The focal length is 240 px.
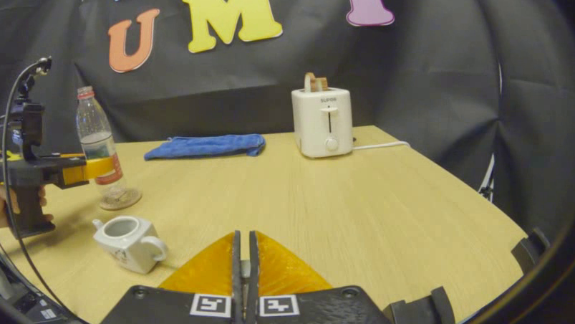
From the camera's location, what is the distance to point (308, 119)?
1.581ft

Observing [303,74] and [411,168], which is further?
[303,74]

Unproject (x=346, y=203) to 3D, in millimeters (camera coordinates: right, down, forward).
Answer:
(88, 69, 323)

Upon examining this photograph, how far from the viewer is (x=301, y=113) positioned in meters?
0.49

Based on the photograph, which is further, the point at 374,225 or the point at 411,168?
the point at 411,168

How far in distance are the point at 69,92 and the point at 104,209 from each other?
3.262 ft

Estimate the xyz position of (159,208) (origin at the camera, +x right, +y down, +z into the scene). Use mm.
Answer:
(-206, 95, 327)

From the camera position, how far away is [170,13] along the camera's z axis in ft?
2.00

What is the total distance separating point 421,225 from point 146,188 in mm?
481

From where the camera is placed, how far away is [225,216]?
1.033 ft

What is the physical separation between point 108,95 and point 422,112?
48.51 inches

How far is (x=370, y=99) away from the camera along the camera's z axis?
0.65 meters

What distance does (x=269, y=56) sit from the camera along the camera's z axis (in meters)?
0.63

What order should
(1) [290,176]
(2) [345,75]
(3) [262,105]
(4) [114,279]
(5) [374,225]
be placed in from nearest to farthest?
(4) [114,279] < (5) [374,225] < (1) [290,176] < (2) [345,75] < (3) [262,105]

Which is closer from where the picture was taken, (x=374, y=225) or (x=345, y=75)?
(x=374, y=225)

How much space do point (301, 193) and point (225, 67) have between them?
0.55 metres

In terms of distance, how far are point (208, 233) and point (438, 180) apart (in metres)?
0.38

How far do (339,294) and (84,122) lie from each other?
1.243 feet

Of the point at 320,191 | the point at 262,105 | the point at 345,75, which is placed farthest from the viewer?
the point at 262,105

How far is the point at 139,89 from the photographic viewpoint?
2.374 feet

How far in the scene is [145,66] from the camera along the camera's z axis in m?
0.69

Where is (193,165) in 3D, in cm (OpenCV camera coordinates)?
(-22.9, 1.3, 52.8)

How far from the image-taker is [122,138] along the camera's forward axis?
824 millimetres
